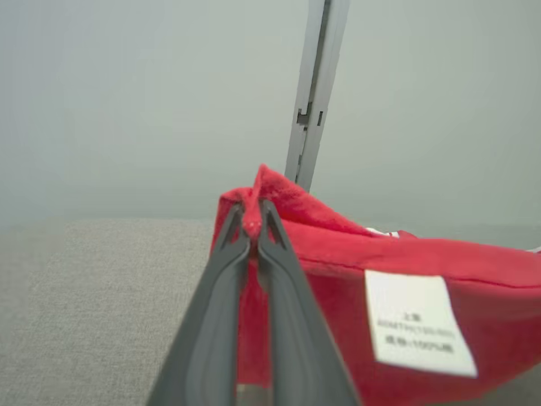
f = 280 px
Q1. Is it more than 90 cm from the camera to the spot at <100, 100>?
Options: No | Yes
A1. No

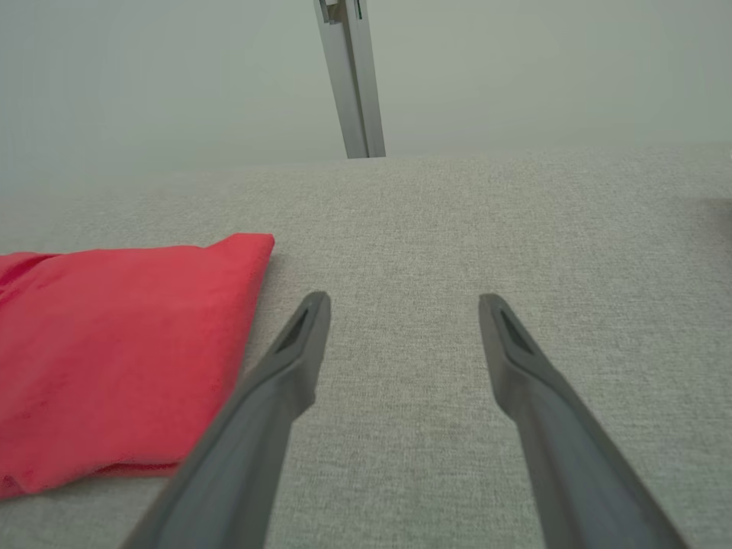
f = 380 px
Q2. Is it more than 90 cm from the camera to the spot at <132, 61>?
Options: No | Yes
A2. No

